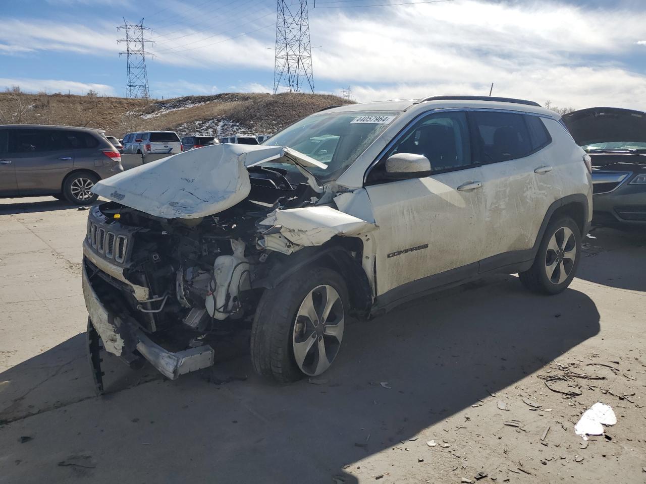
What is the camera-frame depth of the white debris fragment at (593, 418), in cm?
308.0
